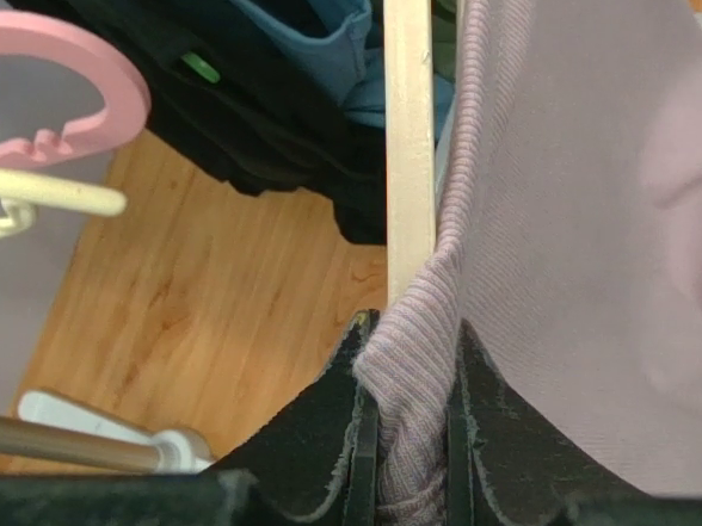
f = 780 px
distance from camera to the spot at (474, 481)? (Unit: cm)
about 7.9 cm
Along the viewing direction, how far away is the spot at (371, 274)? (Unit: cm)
about 65.8 cm
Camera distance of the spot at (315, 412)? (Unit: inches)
about 3.9 in
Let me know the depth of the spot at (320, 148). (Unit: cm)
about 50.8 cm
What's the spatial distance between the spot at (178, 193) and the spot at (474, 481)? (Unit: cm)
about 73.4 cm
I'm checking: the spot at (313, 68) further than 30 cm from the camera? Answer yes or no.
yes
